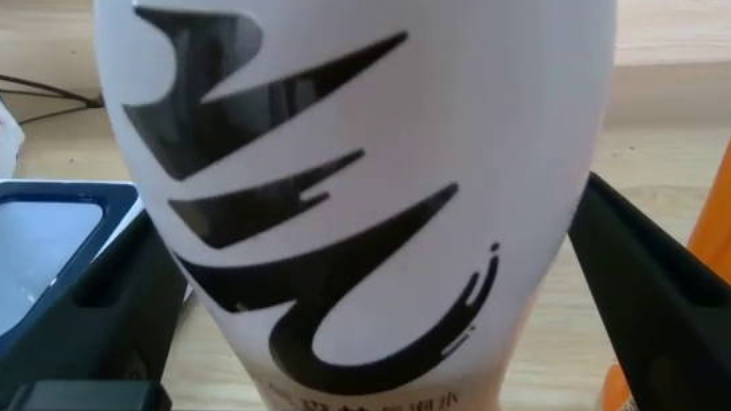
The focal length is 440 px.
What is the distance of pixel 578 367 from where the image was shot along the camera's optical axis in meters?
0.180

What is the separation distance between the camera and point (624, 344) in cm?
9.3

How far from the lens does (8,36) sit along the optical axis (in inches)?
18.84

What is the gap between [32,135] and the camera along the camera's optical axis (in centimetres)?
41.1

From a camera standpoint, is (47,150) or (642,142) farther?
(47,150)

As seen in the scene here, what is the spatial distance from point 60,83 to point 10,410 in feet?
1.901

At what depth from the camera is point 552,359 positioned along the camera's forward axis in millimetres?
183

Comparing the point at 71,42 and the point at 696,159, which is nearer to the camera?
the point at 696,159

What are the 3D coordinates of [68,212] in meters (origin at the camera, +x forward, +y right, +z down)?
(0.180, -0.126, 0.003)

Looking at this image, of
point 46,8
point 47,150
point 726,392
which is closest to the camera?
point 726,392

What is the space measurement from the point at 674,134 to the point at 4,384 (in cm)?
37.3

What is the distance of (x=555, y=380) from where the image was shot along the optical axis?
0.176m

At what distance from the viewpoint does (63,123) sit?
42.9 cm

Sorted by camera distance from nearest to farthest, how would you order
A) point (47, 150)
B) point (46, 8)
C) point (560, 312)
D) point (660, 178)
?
point (560, 312) → point (660, 178) → point (47, 150) → point (46, 8)

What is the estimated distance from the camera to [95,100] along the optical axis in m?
0.475

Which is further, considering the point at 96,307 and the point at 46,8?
the point at 46,8

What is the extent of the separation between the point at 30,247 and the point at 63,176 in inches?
8.46

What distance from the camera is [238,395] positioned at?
0.593ft

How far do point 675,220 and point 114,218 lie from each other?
0.931 feet

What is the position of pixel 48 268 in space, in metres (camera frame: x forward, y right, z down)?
(0.159, -0.119, 0.024)

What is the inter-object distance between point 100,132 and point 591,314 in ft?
1.406

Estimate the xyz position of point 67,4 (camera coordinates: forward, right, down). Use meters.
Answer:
(0.453, -0.324, -0.218)
